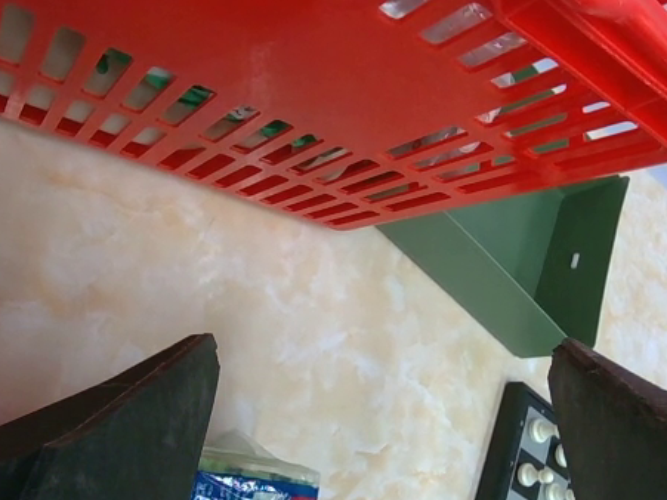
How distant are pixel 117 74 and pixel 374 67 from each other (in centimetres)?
9.9

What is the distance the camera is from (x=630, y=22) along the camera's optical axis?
133 millimetres

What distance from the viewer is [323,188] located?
0.960 feet

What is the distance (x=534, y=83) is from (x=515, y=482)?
31.4 cm

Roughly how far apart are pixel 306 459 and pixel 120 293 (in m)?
0.14

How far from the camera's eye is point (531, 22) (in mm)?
140

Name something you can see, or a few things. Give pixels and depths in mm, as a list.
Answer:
- basket [339, 86]: 201 mm

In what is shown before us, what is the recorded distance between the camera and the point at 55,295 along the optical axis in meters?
0.27

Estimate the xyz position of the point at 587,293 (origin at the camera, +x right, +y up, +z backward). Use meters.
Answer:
(0.198, -0.034, -0.434)

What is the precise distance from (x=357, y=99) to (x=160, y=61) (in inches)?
2.67

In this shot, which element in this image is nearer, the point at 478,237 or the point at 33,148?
the point at 33,148

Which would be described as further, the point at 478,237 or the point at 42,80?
the point at 478,237

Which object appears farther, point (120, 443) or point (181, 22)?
point (181, 22)

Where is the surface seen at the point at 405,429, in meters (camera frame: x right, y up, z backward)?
(0.048, -0.118, -0.371)

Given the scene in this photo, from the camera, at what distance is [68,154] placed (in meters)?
0.29

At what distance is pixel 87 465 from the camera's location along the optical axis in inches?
3.42

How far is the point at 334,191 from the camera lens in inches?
11.51

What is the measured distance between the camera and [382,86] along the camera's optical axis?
19.7 cm
